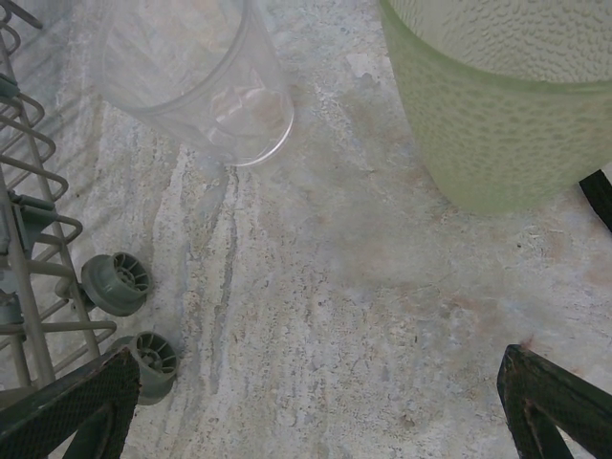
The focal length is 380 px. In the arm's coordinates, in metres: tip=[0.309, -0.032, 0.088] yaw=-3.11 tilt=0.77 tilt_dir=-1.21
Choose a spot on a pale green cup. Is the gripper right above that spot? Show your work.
Pale green cup: pixel (497, 105)
Going straight down, the gripper lands at: (371, 351)
Error right in the picture ≈ 0.045 m
Error up in the picture ≈ 0.050 m
Picture right, in the arm's axes = (cos(yaw), sin(yaw)) = (cos(-3.11), sin(-3.11)) = (-1.000, -0.032)
Picture up, in the arm's axes = (-sin(yaw), cos(yaw)) = (0.032, -1.000)
Move = error right · picture right + error up · picture up = 0.045 · (-1.000, -0.032) + 0.050 · (0.032, -1.000) = (-0.043, -0.051) m
Goal = tip + move = (0.309, -0.032) + (-0.043, -0.051) = (0.266, -0.083) m
Distance to move = √((-0.043)² + (-0.051)²) = 0.067 m
Lined up (within 0.02 m)? 0.067 ≥ 0.02, so no
